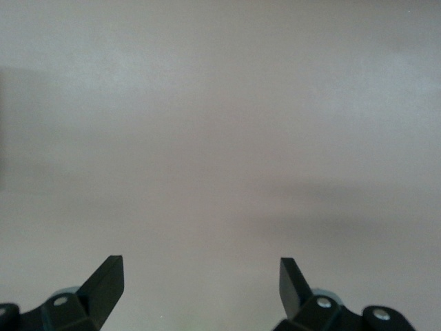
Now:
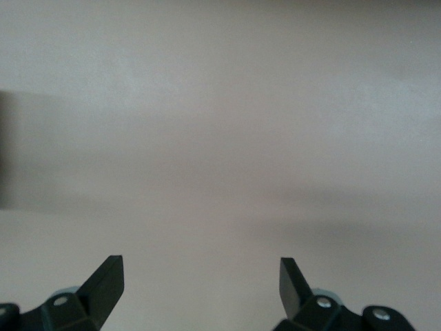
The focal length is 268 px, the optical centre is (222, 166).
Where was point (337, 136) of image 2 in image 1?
[333, 111]
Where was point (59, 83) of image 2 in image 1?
[45, 60]
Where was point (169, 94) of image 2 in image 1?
[159, 69]
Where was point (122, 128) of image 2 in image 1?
[112, 106]
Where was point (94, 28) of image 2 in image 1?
[79, 0]
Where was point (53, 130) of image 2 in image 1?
[40, 109]
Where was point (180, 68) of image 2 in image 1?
[171, 42]
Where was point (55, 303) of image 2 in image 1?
on the gripper
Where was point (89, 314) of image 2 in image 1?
on the gripper
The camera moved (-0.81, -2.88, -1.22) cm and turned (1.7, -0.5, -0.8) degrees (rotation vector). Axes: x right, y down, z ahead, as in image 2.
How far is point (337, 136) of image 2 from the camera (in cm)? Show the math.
Match in image 1: (333, 111)
Lens distortion: small
Without the rotation = (333, 111) rotated by (-1.7, 0.5, 0.8) degrees = (336, 121)
Disparity in y = 121 - 136 = -15 px
Pixels from centre = 121 - 166 = -45 px
Depth = (focal length · move down - pixels from centre · move ahead) / disparity = (268 · (-2.88) - (-45) · (-1.22)) / (-15) = (-771.84 - 54.9) / (-15) = -826.74 / (-15) = 55.1 cm
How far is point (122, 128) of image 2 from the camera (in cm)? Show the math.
Match in image 1: (112, 106)
Lens distortion: small
Without the rotation = (112, 106) rotated by (-1.7, 0.5, 0.8) degrees = (116, 113)
Disparity in y = 113 - 128 = -15 px
Pixels from centre = 113 - 166 = -53 px
Depth = (focal length · move down - pixels from centre · move ahead) / disparity = (268 · (-2.88) - (-53) · (-1.22)) / (-15) = (-771.84 - 64.66) / (-15) = -836.5 / (-15) = 55.8 cm
